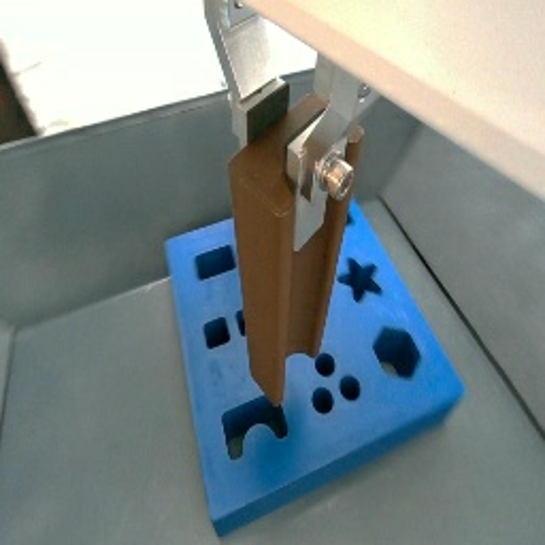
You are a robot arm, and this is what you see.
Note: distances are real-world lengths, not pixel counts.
dist the spot at pixel 307,175 to the spot at pixel 143,211? Tell me briefly. Somewhere around 29.8 cm.
dist the spot at pixel 422,397 to the spot at pixel 237,277? Tell me briefly. Somewhere around 19.4 cm.
dist the spot at pixel 492,397 to the spot at pixel 64,375? Tell me briefly. Somewhere around 44.6 cm.
Tell me how far into the scene the spot at pixel 307,175 sits, measured from the camera. Tell me briefly. 12.1 cm, roughly.
Please report the distance between the lens and the spot at pixel 73,47. Tell me briefly. Roughly 33.7 cm from the viewpoint.
